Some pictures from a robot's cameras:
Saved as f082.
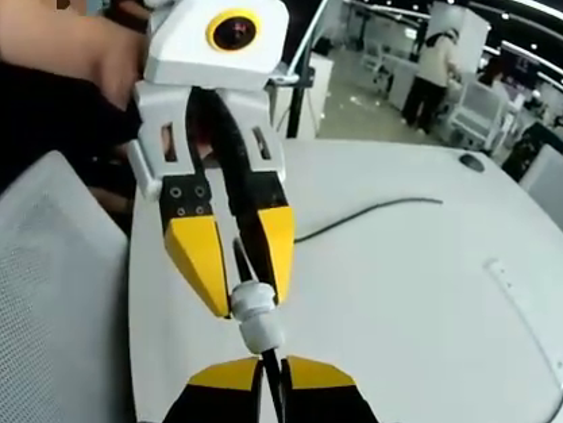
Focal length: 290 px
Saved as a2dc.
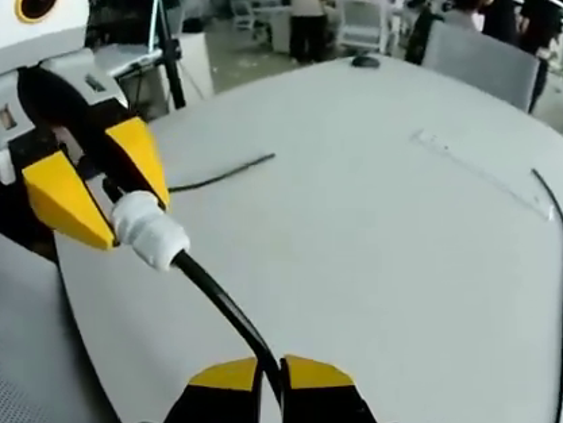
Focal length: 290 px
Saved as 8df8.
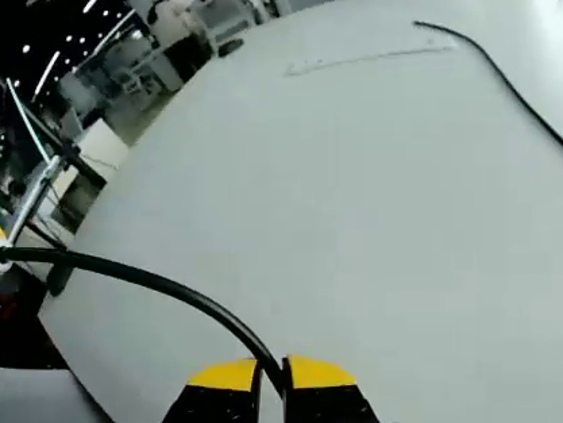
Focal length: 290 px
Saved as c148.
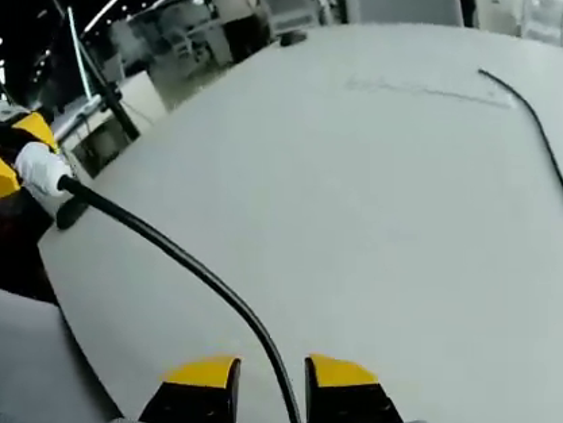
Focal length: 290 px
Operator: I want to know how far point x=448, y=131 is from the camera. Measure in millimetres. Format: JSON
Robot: {"value_mm": 316}
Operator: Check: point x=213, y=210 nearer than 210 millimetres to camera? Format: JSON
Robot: {"value": false}
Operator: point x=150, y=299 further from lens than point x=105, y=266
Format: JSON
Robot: {"value": false}
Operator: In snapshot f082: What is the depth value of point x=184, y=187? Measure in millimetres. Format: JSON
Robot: {"value_mm": 125}
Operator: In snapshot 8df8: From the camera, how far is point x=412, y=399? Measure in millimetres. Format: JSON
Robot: {"value_mm": 130}
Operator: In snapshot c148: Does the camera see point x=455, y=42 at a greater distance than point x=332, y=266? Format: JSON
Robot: {"value": true}
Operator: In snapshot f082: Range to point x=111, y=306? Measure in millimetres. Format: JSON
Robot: {"value_mm": 274}
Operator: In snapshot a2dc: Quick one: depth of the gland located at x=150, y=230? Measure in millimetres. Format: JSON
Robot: {"value_mm": 93}
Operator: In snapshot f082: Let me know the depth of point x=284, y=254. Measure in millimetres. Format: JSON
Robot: {"value_mm": 139}
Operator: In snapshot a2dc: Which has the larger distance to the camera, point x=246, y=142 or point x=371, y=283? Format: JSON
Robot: {"value": "point x=246, y=142"}
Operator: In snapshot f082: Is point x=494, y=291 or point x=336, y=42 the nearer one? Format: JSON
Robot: {"value": "point x=494, y=291"}
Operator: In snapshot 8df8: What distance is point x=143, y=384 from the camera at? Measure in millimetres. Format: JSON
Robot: {"value_mm": 215}
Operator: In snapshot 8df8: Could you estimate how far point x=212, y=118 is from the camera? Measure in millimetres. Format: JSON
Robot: {"value_mm": 512}
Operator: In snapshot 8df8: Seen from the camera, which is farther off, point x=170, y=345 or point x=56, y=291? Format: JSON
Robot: {"value": "point x=56, y=291"}
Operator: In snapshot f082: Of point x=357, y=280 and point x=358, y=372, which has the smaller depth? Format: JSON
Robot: {"value": "point x=358, y=372"}
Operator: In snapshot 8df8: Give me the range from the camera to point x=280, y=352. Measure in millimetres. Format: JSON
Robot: {"value_mm": 188}
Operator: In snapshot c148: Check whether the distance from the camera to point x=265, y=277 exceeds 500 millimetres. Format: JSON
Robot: {"value": false}
